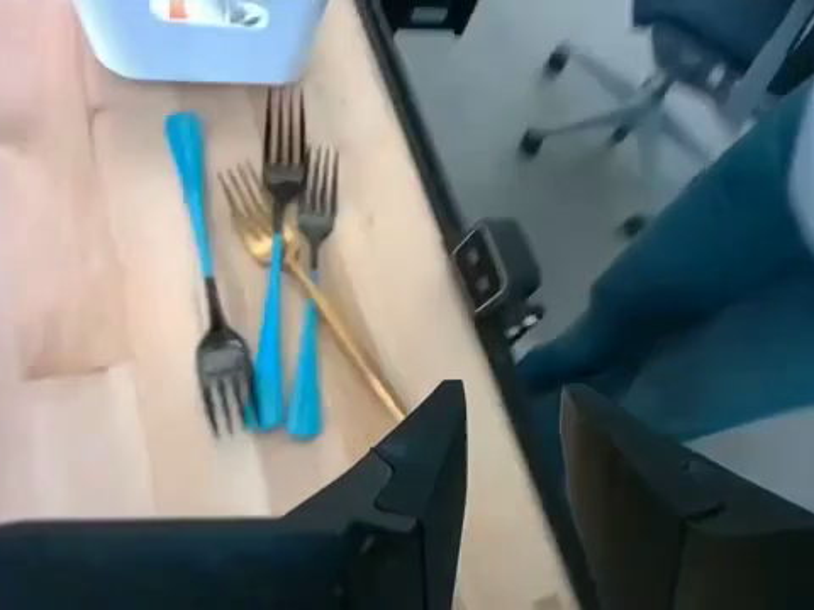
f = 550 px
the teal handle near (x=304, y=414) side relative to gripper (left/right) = left
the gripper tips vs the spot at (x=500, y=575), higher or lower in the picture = higher
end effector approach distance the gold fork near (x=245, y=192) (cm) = 23.3
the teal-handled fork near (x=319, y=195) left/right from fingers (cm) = 10.2 left
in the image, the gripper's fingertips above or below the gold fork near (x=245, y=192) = below
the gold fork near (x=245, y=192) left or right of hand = left
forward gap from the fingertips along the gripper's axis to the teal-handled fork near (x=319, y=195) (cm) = 24.8
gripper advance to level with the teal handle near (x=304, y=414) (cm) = 15.4
